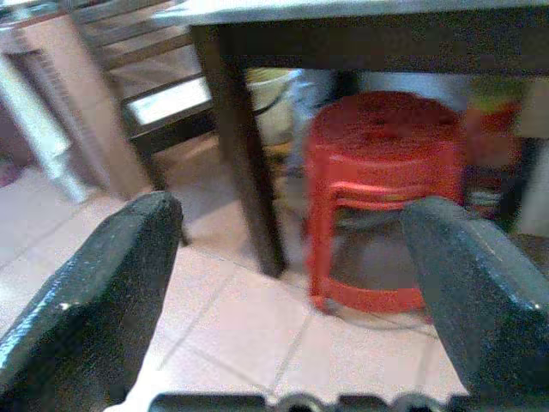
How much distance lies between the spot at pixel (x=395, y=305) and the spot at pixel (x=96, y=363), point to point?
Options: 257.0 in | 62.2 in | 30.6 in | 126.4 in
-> 30.6 in
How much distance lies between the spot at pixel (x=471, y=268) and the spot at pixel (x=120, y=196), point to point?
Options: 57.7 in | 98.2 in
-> 57.7 in
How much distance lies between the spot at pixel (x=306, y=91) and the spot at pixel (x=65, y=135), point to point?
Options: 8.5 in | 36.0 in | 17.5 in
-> 36.0 in
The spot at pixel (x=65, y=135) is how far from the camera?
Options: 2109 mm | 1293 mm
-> 1293 mm
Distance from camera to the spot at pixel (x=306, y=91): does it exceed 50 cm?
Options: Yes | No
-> Yes
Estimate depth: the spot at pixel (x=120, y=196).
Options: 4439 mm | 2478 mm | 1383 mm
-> 1383 mm
